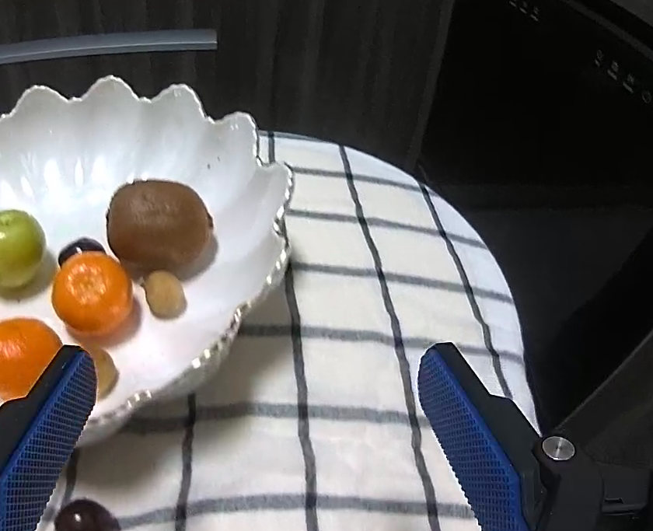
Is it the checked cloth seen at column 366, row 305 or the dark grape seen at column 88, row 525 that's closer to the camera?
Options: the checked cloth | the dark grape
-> the dark grape
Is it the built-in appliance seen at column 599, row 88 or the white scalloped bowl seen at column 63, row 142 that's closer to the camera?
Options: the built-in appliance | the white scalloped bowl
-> the white scalloped bowl
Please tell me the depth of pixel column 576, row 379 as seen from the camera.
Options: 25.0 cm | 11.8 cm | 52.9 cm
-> 52.9 cm
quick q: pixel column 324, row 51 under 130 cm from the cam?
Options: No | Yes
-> Yes
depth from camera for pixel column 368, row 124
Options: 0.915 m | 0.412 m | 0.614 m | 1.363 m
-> 0.915 m
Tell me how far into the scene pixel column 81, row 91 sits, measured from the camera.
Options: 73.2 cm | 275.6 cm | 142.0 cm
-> 73.2 cm
